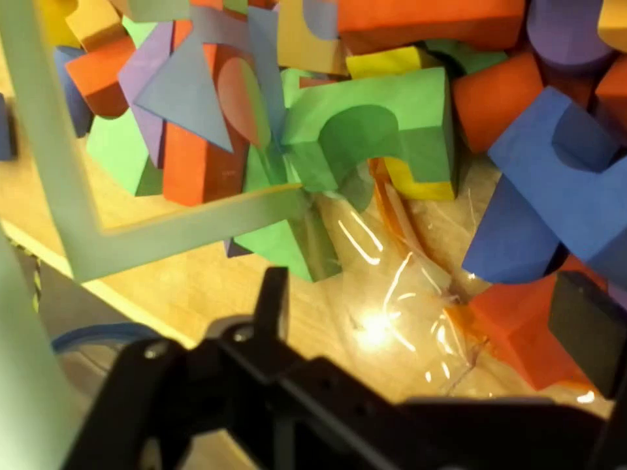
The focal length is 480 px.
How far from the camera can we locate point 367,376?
33.3 centimetres

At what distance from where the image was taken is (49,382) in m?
0.15

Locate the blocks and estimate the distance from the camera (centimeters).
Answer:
(620, 189), 15.4 centimeters

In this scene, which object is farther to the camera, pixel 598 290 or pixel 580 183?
pixel 580 183

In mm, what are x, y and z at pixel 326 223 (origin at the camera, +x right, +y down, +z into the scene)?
(9, -8, 329)

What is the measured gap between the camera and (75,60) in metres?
0.40

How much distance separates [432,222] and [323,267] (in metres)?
0.08

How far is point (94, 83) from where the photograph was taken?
1.286 feet

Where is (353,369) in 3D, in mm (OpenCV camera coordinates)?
(28, 96, 339)

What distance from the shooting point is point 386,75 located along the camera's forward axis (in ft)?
0.71

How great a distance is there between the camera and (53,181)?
16.0 centimetres

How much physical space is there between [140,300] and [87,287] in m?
0.09

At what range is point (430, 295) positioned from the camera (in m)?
0.29

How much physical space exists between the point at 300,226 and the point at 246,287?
97 mm

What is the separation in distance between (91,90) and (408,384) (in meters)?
0.33

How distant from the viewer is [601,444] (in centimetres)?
7.2

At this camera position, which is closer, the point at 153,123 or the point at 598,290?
the point at 598,290

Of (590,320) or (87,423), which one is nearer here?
(87,423)
